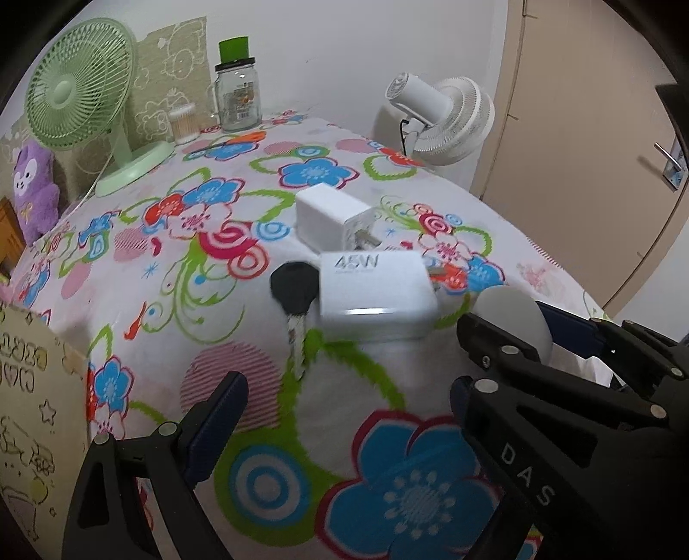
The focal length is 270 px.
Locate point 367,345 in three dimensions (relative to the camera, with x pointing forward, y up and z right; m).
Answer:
(0.135, -0.023, 0.011)

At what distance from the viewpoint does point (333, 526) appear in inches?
3.18

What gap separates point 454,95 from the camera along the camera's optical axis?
1.592 ft

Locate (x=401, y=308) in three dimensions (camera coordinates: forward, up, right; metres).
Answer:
(0.119, -0.003, 0.024)

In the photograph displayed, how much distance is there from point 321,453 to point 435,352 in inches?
3.00

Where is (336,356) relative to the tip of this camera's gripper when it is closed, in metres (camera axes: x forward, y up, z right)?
(0.000, 0.007, -0.005)

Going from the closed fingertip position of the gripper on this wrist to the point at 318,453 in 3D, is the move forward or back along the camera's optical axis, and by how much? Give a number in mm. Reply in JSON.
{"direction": "back", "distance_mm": 29}

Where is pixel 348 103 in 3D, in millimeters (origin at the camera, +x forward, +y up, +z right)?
(564, 530, 4)

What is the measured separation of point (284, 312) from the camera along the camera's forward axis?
14.5 centimetres

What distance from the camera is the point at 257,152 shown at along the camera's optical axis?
0.29 metres

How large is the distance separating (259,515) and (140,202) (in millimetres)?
338

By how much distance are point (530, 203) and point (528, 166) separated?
0.16 m

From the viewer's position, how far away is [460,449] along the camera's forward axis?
0.331 feet

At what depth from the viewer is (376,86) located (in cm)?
55.6

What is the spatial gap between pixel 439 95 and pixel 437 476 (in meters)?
0.72

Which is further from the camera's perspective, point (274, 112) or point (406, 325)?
point (274, 112)

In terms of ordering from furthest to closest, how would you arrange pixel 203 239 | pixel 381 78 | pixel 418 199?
1. pixel 381 78
2. pixel 418 199
3. pixel 203 239

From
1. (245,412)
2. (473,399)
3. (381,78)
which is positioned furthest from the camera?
(381,78)

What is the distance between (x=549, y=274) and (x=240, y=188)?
29.4 centimetres

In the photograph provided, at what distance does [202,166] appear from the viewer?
276 mm

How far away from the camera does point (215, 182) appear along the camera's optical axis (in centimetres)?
24.5

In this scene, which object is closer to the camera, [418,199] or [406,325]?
[406,325]

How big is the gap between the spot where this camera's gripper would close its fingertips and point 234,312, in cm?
7.3

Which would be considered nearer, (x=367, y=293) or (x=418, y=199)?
(x=367, y=293)

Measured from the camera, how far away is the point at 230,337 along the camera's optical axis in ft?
0.44

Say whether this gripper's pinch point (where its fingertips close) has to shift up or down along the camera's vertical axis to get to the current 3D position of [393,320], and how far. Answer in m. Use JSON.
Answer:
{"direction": "up", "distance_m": 0.026}

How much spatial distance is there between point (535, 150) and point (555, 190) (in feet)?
0.57
